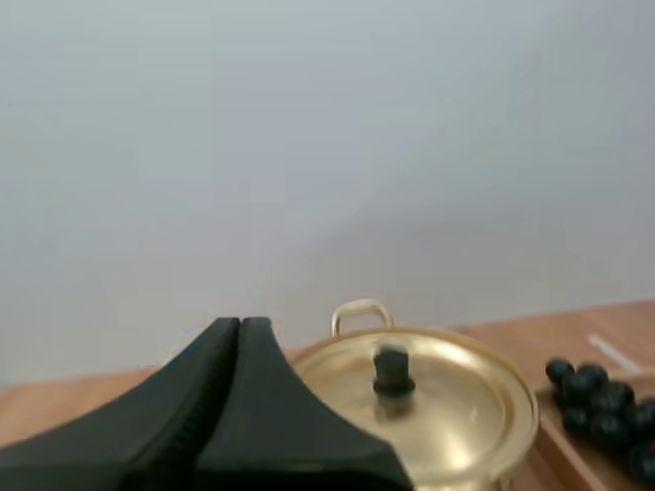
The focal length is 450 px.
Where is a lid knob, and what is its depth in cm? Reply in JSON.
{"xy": [392, 371], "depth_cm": 28.5}
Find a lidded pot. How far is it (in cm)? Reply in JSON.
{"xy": [460, 421], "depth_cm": 26.5}
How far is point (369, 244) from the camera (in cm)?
48.4
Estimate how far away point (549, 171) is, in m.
0.468
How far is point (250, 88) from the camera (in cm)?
43.0
